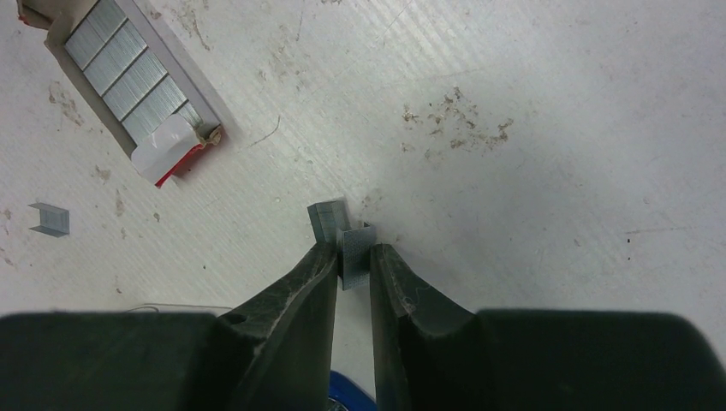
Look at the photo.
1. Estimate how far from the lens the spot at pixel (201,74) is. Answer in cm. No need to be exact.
15 cm
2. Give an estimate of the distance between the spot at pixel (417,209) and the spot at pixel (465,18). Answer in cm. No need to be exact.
7 cm
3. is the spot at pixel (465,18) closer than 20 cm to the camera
yes
